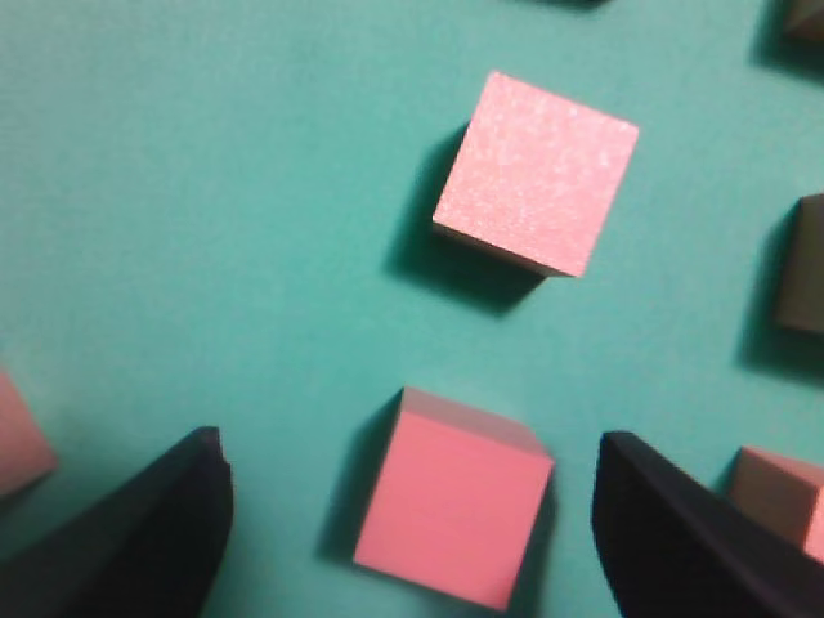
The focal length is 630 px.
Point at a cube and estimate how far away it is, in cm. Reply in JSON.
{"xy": [465, 473], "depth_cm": 12.0}
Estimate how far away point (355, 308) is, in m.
0.153
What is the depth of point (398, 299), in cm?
15.2
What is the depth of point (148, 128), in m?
0.157
